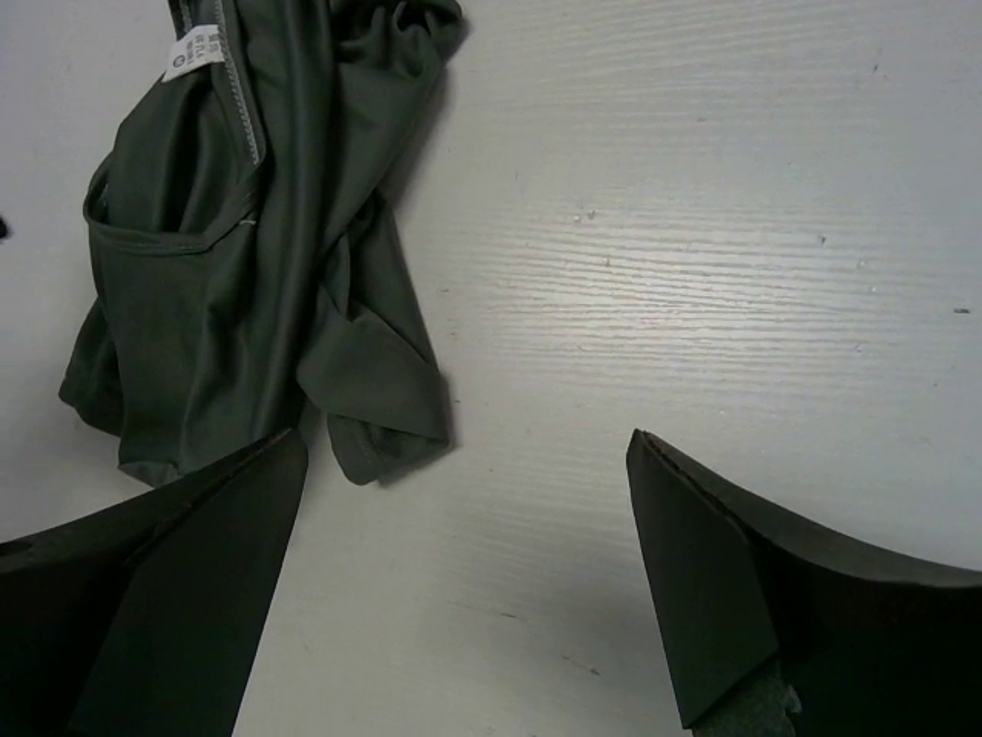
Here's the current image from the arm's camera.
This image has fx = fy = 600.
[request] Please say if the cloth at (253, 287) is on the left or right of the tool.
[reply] Left.
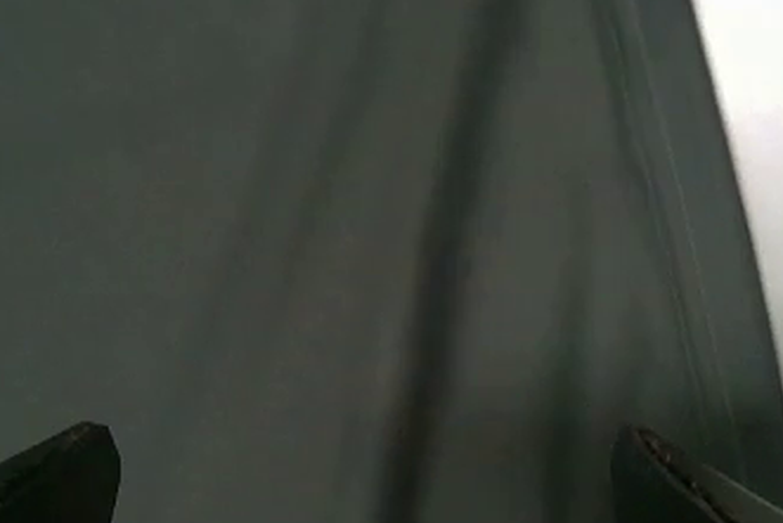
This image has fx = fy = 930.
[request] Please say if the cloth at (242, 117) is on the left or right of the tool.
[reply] Left.
